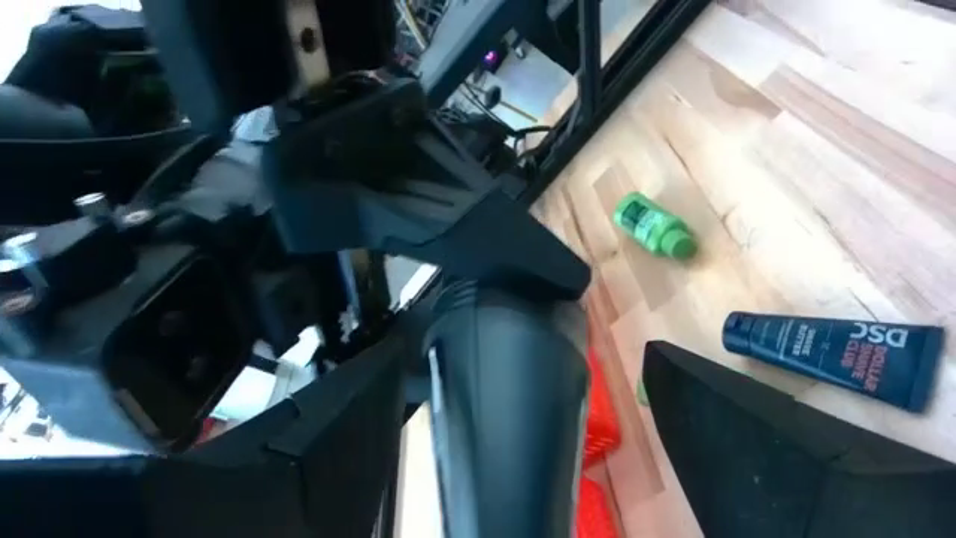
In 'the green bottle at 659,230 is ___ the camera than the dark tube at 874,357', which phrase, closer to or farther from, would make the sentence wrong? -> Closer to
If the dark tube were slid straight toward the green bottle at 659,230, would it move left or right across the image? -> Left
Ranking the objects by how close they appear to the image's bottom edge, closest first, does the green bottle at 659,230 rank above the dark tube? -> No
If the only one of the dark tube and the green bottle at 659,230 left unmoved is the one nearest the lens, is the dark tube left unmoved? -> Yes
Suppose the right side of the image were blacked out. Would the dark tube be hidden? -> Yes
